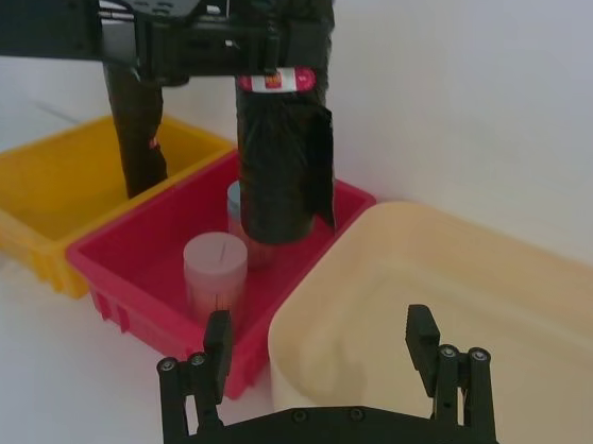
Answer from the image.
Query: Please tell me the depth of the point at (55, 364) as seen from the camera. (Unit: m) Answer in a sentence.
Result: The z-distance from the camera to the point at (55, 364) is 0.330 m.
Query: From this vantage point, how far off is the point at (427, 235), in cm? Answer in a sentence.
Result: The point at (427, 235) sits 42.6 cm from the camera.
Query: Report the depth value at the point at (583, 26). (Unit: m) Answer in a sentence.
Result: Measured from the camera, the point at (583, 26) is 0.295 m away.
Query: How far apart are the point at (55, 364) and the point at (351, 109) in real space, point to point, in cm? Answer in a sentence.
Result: Measured in 3D, the distance from the point at (55, 364) to the point at (351, 109) is 34.4 cm.
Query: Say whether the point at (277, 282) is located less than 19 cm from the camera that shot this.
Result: no
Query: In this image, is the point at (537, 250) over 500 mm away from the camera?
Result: no
